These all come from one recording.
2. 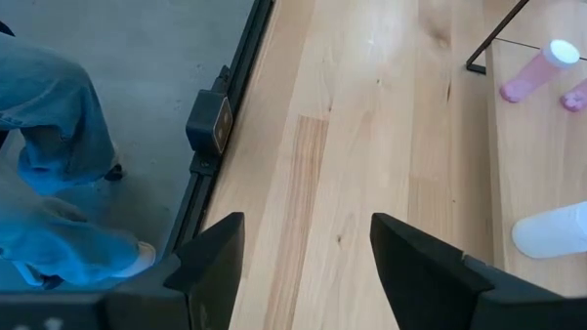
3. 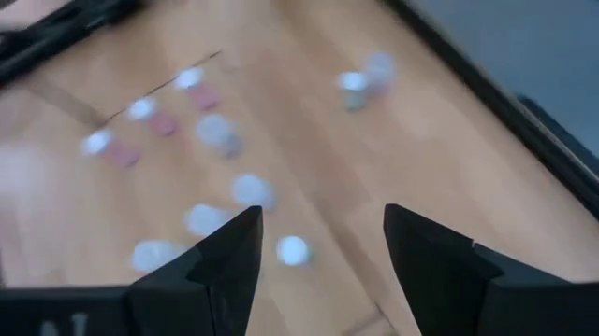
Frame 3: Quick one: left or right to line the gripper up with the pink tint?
left

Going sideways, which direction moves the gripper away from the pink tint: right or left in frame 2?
left

